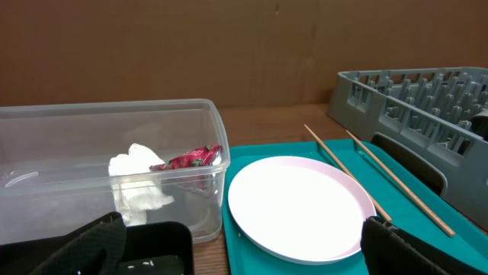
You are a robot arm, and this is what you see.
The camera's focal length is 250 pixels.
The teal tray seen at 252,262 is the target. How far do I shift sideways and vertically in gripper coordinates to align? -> Move the gripper 0.8 cm right and 16.2 cm down.
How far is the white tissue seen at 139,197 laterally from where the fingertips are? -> My estimate is 10.1 cm left.
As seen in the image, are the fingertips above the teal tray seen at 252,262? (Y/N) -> Y.
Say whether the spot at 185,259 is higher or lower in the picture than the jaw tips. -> The spot at 185,259 is lower in the picture.
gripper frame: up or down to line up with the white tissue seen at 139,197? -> The gripper should go down.
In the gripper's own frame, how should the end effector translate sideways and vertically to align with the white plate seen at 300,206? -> Shift 7.5 cm right and 15.6 cm down.
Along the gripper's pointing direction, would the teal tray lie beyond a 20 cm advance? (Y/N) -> N
